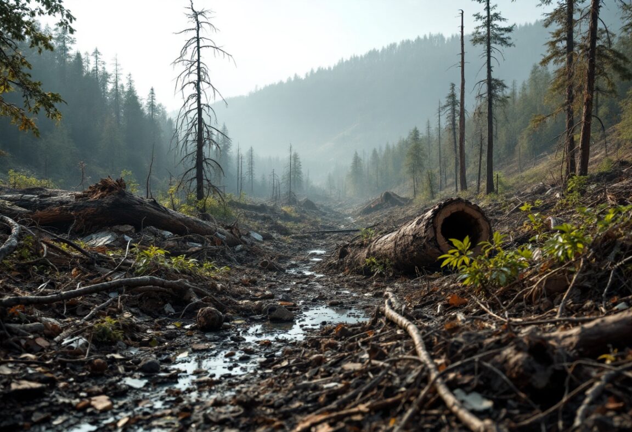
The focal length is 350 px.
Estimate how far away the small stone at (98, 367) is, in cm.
333.8
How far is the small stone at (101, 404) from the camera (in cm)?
278.7
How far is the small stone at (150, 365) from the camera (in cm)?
356.1
